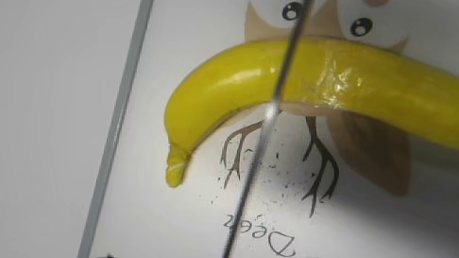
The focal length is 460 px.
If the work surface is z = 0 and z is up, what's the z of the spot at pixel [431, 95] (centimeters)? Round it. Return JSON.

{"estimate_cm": 3}

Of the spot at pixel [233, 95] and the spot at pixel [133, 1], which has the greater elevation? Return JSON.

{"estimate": "spot at pixel [233, 95]"}

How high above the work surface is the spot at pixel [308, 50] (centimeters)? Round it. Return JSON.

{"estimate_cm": 4}

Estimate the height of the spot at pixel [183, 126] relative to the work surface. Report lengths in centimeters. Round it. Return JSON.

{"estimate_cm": 2}

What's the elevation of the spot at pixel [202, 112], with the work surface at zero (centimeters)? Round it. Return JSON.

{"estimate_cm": 3}

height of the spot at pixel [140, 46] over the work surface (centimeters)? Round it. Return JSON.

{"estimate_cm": 0}

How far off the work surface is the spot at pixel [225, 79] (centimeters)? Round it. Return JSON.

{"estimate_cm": 3}

